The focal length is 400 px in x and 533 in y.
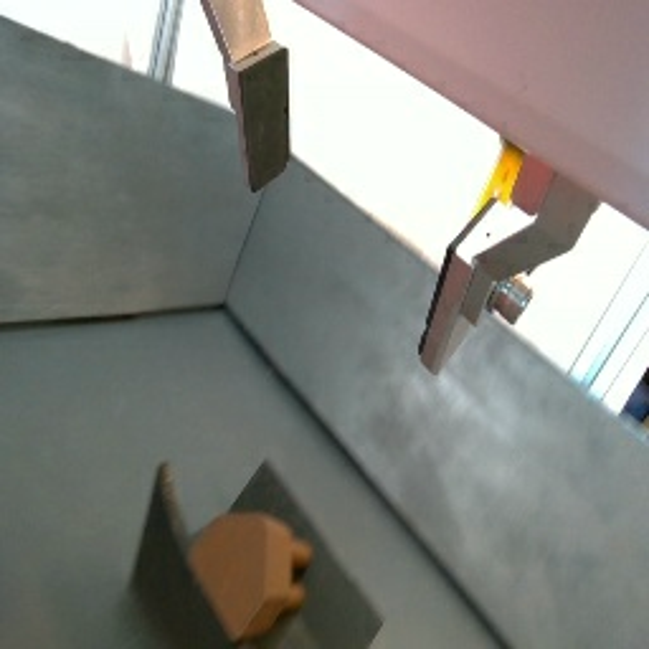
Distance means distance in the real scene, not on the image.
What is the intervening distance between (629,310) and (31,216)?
23.80 inches

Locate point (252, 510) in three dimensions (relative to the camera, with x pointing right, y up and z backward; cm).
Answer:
(-4.8, -10.3, -29.5)

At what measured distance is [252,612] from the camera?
0.178m

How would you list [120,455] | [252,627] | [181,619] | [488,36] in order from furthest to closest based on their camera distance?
1. [120,455]
2. [181,619]
3. [252,627]
4. [488,36]

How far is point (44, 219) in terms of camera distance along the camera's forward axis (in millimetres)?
356

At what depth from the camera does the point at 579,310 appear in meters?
0.479

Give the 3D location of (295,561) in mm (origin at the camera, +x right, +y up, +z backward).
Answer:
(-14, -113, -255)

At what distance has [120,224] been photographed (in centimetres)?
41.0

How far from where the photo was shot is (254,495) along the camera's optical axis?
299 mm

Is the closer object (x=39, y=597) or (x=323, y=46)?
(x=39, y=597)

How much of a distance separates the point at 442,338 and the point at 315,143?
1.980 feet

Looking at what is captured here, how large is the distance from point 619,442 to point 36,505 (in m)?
0.484

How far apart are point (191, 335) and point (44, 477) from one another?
200mm

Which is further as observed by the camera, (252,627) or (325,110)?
(325,110)

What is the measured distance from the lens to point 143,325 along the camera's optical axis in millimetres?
421

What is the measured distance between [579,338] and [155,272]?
19.75 inches

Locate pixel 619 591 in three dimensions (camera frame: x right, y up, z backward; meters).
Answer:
(0.254, -0.167, -0.331)

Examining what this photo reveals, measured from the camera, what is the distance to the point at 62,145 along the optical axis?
37.3cm

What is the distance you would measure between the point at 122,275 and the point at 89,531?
216mm

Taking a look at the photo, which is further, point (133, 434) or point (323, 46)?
point (323, 46)

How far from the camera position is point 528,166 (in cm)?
9.3

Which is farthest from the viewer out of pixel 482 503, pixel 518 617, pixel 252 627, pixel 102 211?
pixel 102 211

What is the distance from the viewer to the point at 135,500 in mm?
280
